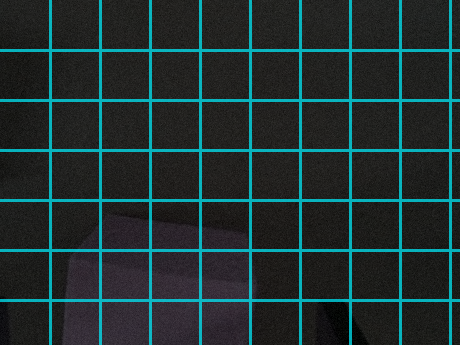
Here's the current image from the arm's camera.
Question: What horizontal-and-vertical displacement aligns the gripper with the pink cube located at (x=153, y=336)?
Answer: left: 0.3cm, down: 0.5cm

